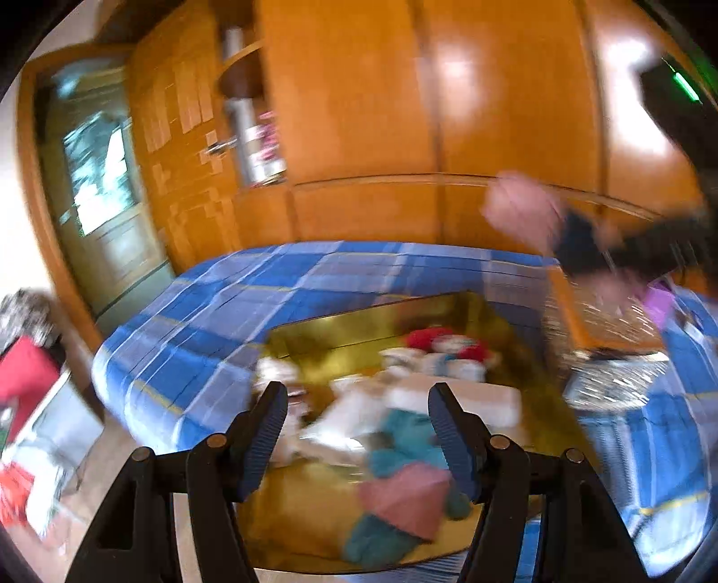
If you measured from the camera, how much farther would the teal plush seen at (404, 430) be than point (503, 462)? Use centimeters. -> 12.3
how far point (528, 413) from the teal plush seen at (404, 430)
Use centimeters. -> 14.8
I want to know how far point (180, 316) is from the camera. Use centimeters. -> 50.1
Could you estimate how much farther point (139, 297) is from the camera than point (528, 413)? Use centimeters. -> 215.2
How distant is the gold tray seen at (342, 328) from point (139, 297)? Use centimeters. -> 315.8
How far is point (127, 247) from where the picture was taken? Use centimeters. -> 231.4
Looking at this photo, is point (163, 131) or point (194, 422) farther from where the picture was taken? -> point (163, 131)
